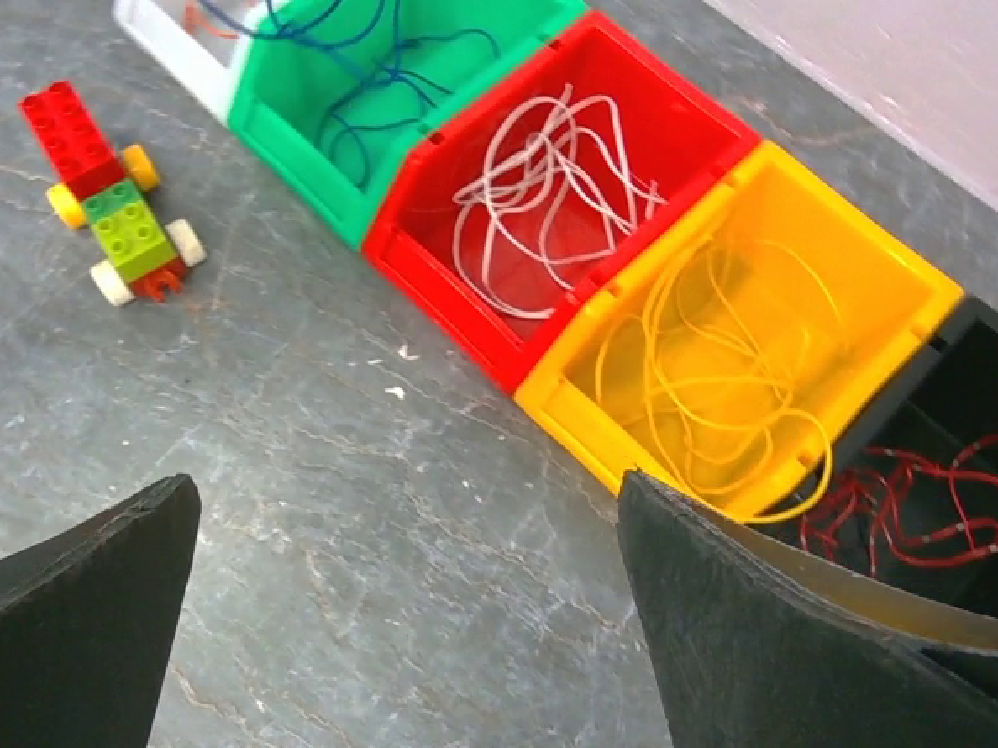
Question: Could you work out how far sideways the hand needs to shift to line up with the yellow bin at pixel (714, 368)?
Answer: right 17.4 centimeters

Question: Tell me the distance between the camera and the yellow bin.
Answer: 41.2 centimeters

